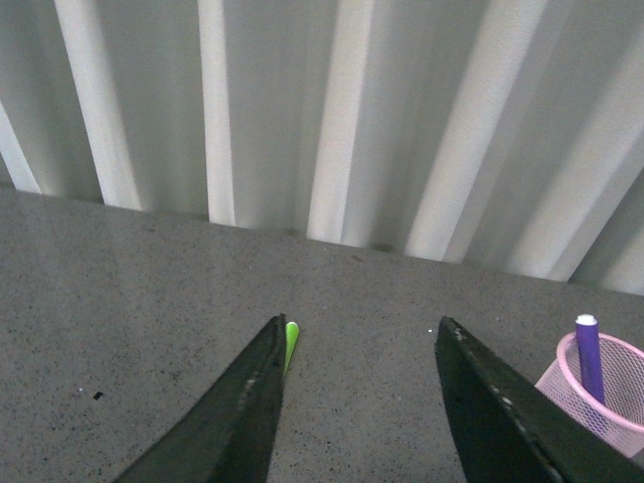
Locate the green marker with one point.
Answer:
[290,343]

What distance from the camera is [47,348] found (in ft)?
1.221

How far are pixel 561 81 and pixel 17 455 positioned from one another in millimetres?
631

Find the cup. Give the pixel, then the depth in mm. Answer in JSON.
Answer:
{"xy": [564, 393], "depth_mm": 302}

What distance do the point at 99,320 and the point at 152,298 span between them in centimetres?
5.6

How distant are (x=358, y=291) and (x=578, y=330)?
0.775 feet

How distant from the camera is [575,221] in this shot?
51.1cm

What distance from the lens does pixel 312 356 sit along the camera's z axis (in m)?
0.403

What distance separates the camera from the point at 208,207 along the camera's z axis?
58.5cm

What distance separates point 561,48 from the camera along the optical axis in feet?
1.413

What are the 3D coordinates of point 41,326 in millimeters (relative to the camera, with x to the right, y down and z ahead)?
(-277, 78, 393)

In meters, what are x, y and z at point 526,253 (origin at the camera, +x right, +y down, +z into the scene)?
(0.296, 0.008, 0.578)

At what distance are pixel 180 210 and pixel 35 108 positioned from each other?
22.4 centimetres

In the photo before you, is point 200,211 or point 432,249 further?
point 200,211

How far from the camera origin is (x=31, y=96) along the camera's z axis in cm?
51.0

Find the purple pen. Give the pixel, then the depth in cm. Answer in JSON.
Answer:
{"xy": [591, 363], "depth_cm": 32.4}

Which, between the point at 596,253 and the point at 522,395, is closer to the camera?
the point at 522,395

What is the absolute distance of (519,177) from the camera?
537mm

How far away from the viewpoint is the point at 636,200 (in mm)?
534

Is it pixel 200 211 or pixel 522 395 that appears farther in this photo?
pixel 200 211
